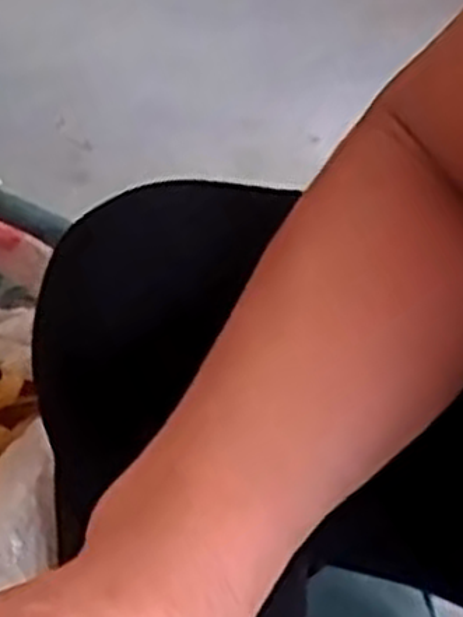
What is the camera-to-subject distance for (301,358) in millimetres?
330

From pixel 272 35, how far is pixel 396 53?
0.17 meters

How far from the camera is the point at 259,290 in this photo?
0.37 m

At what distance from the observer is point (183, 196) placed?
449mm

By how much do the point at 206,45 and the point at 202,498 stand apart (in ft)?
3.94

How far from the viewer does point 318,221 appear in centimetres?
37.5

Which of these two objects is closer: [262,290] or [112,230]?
[262,290]

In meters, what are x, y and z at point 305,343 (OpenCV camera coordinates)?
(0.023, 0.011, 0.332)

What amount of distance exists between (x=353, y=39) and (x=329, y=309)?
1.13 meters

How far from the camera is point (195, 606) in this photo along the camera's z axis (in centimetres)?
27.3

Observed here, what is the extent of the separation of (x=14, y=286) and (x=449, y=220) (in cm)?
30.4

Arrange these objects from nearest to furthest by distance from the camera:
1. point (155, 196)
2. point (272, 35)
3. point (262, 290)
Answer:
point (262, 290)
point (155, 196)
point (272, 35)

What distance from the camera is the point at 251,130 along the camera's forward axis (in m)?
1.24

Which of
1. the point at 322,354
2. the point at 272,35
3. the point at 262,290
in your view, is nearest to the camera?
the point at 322,354

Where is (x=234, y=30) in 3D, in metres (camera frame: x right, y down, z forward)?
(0.004, -0.385, 1.437)

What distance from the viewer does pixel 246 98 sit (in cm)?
128.6

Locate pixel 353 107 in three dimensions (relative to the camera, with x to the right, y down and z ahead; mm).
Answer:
(152, -252, 1304)

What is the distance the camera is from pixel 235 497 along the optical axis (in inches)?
11.74

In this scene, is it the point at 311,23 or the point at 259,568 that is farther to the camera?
the point at 311,23

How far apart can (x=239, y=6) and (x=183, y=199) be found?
1.10 m

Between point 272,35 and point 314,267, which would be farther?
point 272,35

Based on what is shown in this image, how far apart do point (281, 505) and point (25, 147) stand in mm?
897

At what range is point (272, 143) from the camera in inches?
47.67
